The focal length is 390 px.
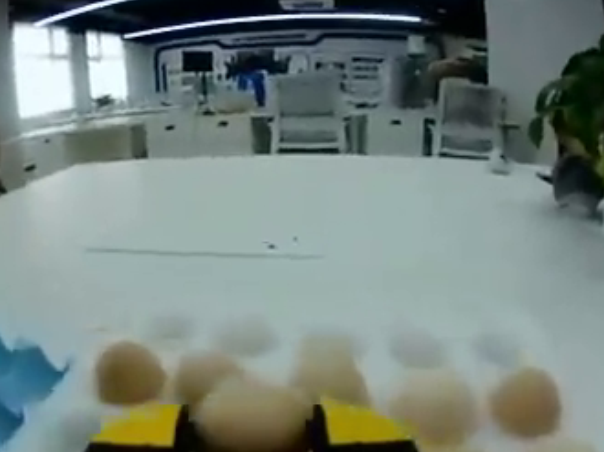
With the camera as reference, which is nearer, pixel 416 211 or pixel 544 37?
pixel 416 211

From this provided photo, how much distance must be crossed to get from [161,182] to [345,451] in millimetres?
745

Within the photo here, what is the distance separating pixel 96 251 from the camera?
0.423 metres

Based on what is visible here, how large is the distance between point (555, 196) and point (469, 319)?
47.7 centimetres

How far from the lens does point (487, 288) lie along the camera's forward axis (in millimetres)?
338

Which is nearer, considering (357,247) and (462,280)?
(462,280)

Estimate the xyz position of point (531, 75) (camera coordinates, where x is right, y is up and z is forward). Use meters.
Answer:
(1.860, 1.167, 2.490)

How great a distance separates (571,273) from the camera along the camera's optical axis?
0.354 metres

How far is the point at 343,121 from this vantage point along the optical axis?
246.2 cm

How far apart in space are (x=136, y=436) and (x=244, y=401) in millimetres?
35

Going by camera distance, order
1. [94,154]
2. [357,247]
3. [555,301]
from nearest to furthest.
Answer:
[555,301] < [357,247] < [94,154]

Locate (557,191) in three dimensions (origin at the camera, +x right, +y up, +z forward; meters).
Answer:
(0.474, 0.063, 0.593)

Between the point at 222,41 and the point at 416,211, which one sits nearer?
the point at 416,211

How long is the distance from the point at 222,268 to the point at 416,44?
6.529m

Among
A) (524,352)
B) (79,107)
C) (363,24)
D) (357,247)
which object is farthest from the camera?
(363,24)

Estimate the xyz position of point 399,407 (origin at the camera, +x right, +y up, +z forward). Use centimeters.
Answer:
(4.7, -8.2, 15.9)

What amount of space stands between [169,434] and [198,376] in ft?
0.306

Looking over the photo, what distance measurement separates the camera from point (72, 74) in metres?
4.907

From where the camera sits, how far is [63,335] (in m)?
0.261

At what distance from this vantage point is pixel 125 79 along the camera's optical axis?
19.191ft

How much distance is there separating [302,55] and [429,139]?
13.840 feet

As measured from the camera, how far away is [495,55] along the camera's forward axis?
305.4 centimetres

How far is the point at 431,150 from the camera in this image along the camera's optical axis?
249.8cm
